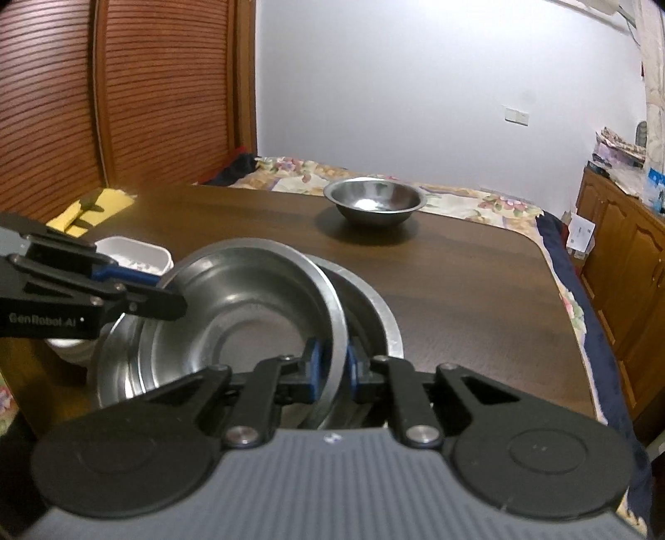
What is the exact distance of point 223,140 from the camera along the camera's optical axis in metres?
1.293

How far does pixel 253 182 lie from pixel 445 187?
2.891 ft

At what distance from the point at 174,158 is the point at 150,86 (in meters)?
0.327

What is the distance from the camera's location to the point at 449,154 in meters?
1.895

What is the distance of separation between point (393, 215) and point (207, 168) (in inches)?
46.48

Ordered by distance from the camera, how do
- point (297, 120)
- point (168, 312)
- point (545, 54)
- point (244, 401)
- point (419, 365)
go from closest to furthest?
1. point (244, 401)
2. point (168, 312)
3. point (419, 365)
4. point (545, 54)
5. point (297, 120)

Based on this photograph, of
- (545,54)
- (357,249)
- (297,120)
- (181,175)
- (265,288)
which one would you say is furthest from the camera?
(297,120)

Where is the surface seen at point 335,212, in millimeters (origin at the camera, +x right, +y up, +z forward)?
(0, 84, 429)

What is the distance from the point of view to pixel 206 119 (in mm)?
1144

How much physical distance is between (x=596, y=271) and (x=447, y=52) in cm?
163.6

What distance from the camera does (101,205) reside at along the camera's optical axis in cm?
67.5

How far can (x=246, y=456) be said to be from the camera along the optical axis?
0.051 metres

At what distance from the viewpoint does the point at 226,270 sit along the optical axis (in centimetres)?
17.3

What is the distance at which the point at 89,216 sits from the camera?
65.0cm

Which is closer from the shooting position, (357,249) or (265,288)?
(265,288)

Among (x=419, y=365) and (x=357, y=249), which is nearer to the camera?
(x=419, y=365)

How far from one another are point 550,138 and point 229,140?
1.992 metres

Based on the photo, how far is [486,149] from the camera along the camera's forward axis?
1780 mm

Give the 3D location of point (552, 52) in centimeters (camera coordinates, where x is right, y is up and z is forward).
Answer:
(142.1, 143.5, 122.5)

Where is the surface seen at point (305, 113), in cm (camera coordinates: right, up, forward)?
(-22.1, 118.6, 208.7)

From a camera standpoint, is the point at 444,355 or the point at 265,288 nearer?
the point at 265,288

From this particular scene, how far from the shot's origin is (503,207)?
1.196 m

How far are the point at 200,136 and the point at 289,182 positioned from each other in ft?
1.495
